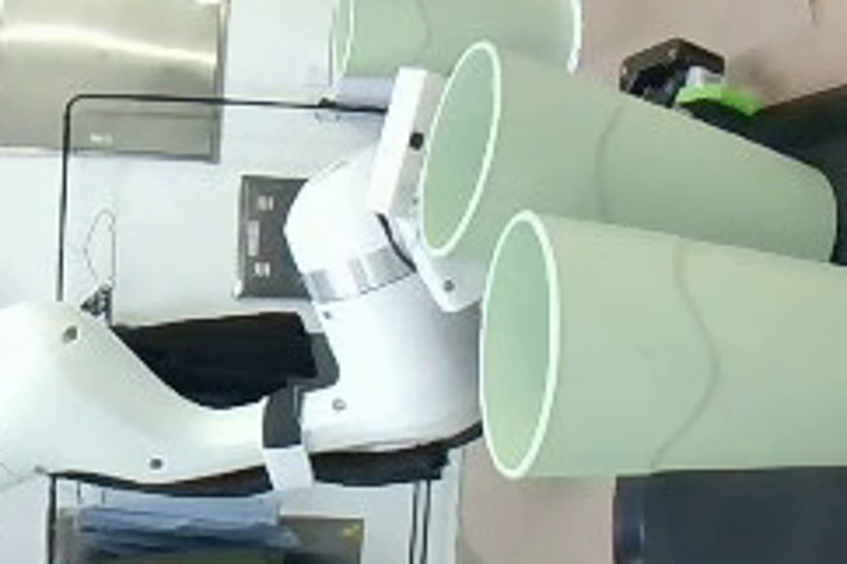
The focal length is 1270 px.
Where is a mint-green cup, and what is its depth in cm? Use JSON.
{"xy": [635, 352], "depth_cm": 36.8}
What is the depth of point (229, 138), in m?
4.21
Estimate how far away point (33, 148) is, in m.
4.22
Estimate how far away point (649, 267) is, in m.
0.38
